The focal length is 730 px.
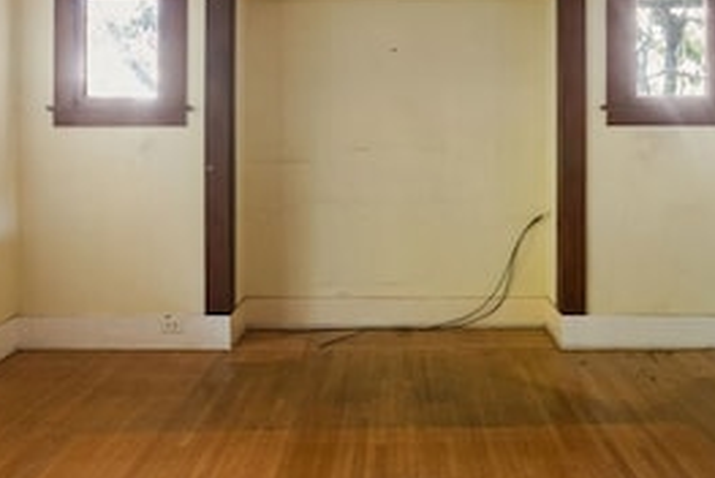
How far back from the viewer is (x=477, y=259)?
4.78 m

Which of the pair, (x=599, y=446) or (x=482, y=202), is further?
(x=482, y=202)

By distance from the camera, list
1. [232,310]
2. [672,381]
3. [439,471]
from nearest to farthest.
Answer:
[439,471] → [672,381] → [232,310]

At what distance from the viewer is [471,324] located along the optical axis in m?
4.82

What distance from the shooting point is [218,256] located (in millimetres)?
4376

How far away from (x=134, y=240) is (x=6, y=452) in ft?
4.87

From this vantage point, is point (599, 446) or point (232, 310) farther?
point (232, 310)

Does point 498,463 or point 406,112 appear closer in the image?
point 498,463

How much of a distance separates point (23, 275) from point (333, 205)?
185 cm

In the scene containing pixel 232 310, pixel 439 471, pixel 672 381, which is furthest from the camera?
pixel 232 310

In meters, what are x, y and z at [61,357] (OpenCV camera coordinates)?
(-1.63, 0.61, 4.34)

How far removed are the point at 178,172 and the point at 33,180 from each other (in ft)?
2.72

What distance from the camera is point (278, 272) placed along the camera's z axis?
489 centimetres

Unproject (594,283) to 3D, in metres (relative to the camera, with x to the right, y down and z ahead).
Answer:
(1.37, 0.23, 4.26)

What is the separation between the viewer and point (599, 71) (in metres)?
4.07

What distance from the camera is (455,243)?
4784 mm

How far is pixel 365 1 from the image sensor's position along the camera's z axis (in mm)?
4540

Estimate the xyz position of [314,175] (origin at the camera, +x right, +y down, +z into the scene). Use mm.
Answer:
(-275, -446, 4782)

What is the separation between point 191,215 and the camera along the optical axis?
4.36 meters

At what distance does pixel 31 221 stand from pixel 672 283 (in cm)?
373

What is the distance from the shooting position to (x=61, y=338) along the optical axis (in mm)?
4474

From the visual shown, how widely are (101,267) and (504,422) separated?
8.08ft

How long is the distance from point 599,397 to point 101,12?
11.2ft
